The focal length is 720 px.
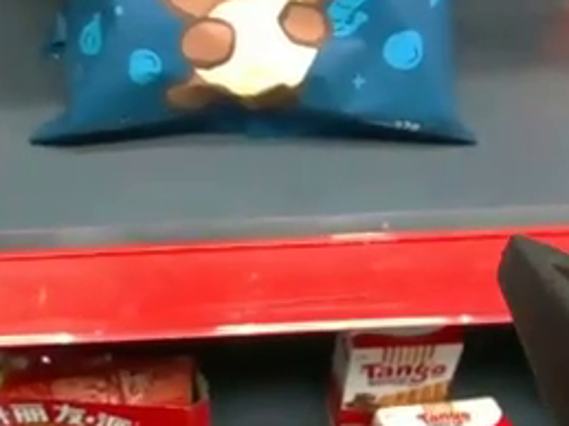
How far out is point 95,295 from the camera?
308 millimetres

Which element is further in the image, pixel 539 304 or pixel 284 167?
pixel 284 167

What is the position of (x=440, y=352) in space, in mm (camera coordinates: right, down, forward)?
(148, 136, 714)

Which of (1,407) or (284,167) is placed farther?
(1,407)

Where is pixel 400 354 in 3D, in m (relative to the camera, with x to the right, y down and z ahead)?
(0.110, 0.138, 0.710)

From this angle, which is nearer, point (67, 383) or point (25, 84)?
point (25, 84)

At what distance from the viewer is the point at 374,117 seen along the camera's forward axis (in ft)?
1.22

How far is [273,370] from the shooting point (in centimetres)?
79.9

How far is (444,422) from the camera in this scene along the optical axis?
0.62 metres

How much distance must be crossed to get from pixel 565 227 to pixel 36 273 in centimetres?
24.0

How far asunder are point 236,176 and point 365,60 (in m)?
0.08

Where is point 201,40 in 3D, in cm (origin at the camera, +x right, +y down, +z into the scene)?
(-3.8, -7.6, 32.3)

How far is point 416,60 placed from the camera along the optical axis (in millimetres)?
364

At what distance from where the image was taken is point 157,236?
0.31 meters

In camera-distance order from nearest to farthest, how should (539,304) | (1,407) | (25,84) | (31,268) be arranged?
(539,304) < (31,268) < (25,84) < (1,407)

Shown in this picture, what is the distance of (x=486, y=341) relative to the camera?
832 mm

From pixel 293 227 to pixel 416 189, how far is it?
6.4 cm

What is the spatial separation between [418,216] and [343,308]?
0.177 ft

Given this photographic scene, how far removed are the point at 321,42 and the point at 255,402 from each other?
1.687ft

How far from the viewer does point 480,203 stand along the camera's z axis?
1.133ft

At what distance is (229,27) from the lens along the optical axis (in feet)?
1.06

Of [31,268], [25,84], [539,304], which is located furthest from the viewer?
[25,84]

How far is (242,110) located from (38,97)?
11.8 centimetres
